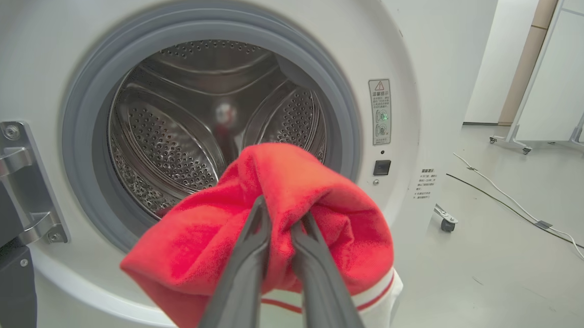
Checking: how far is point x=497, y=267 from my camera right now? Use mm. Maybe 815 mm.
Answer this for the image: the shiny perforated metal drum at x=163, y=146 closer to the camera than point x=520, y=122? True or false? True
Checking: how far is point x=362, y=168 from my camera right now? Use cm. Roughly 31.7 cm.
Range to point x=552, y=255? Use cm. It's 88.6 cm away.
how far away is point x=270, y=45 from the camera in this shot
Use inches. Approximately 9.3 in.
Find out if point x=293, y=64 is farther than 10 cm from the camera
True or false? True
